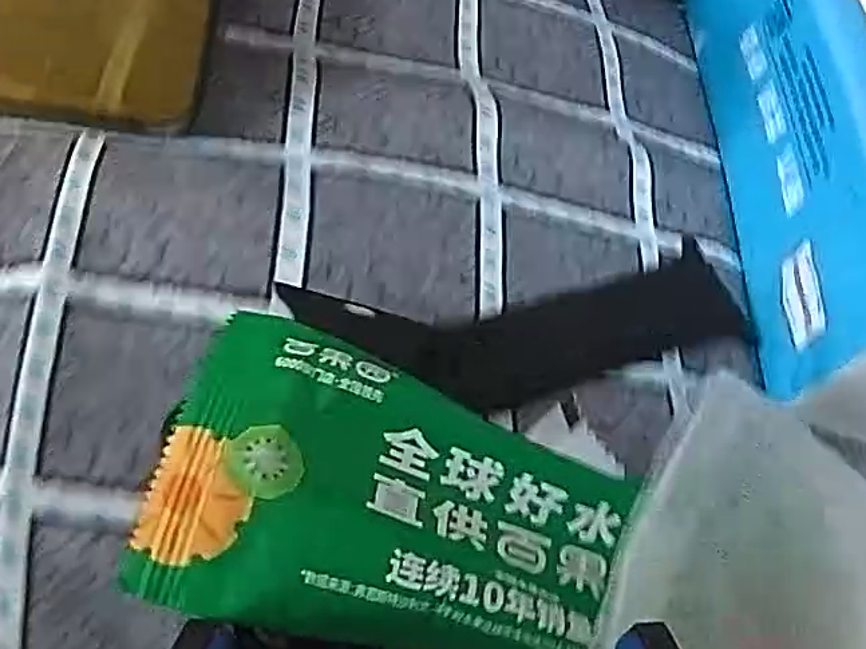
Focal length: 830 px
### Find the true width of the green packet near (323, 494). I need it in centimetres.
4.2 centimetres

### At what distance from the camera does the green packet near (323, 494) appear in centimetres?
12.0 centimetres

